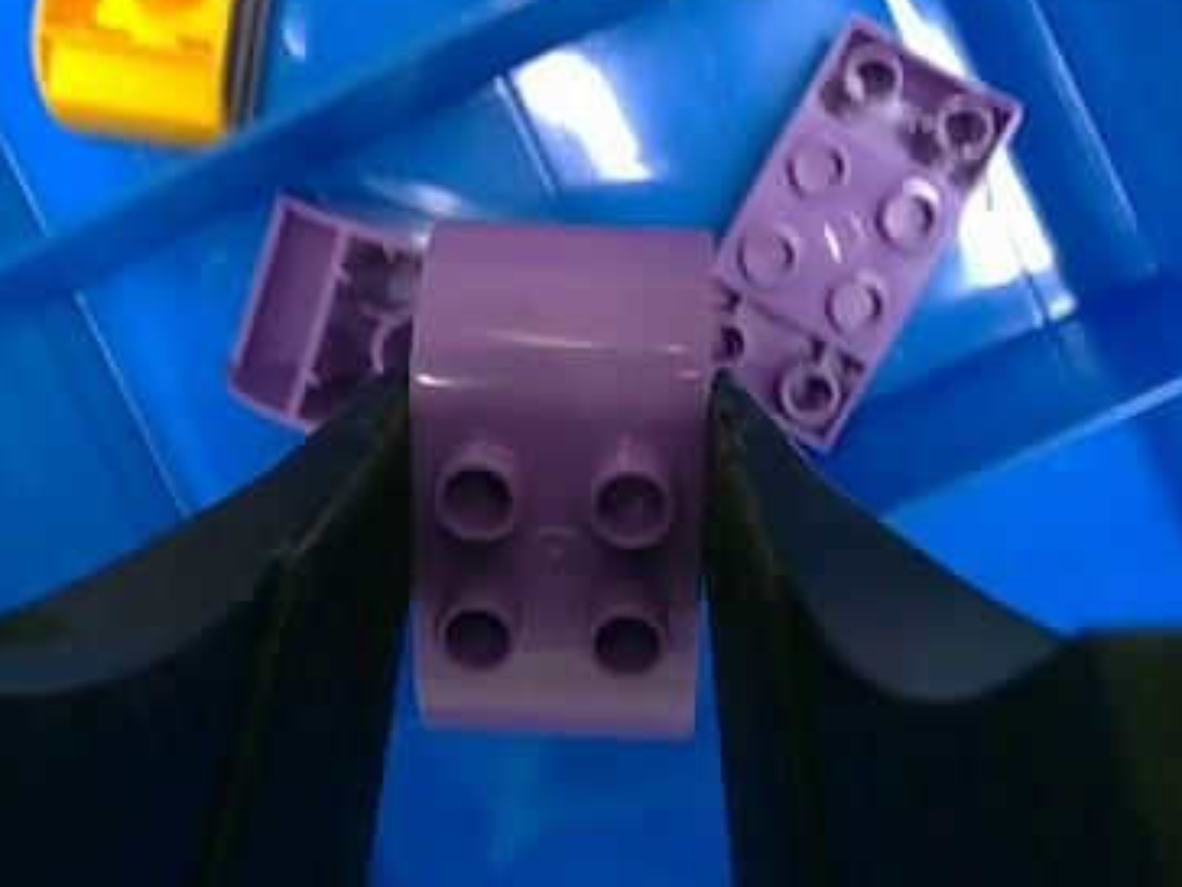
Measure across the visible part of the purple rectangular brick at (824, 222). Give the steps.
Real span ≈ 3.1 cm
Edge pixels: (754, 182), (926, 280)
Span in the image = √((926 - 754)² + (280 - 182)²) = 198 px
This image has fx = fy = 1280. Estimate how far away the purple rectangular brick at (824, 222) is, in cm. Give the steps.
Distance = focal length × real span / span in the image = 1280 × 3.1 / 198 = 20.0 cm
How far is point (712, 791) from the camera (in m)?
0.232
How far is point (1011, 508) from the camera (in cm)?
22.4
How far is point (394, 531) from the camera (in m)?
0.122
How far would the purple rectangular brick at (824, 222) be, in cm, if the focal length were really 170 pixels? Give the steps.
Distance = focal length × real span / span in the image = 170 × 3.1 / 198 = 2.7 cm
